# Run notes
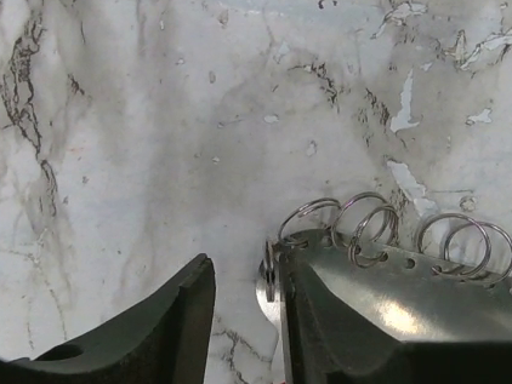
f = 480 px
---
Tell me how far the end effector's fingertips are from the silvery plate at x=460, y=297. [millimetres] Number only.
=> 80
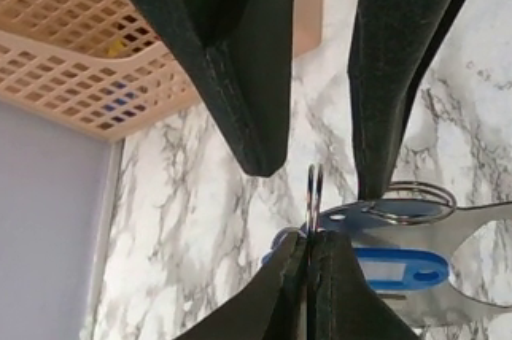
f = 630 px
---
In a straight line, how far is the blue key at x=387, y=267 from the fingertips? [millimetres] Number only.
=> 21
